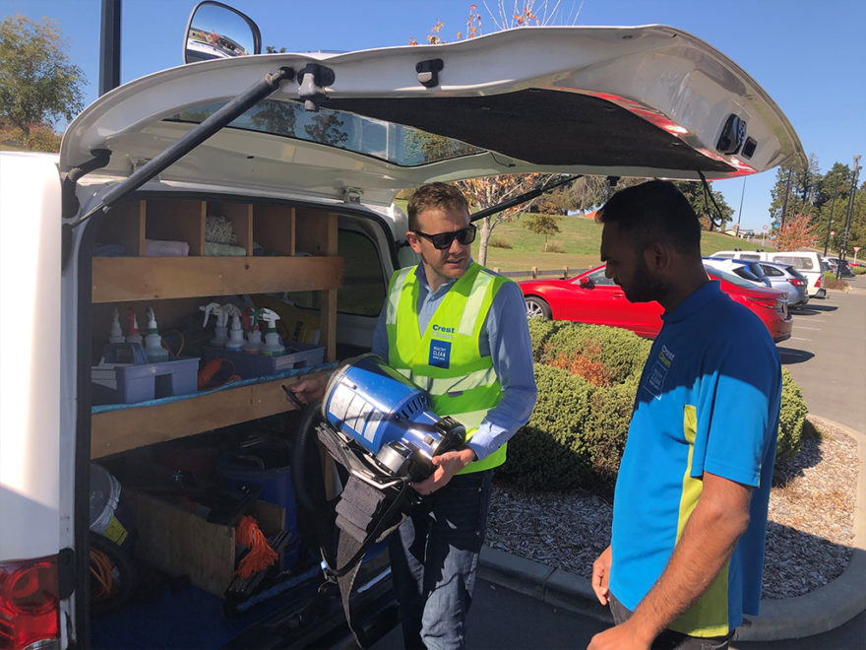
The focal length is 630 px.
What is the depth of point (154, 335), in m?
2.684
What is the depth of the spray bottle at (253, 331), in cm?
320.3
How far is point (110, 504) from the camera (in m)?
2.521
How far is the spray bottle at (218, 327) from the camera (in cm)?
322.1
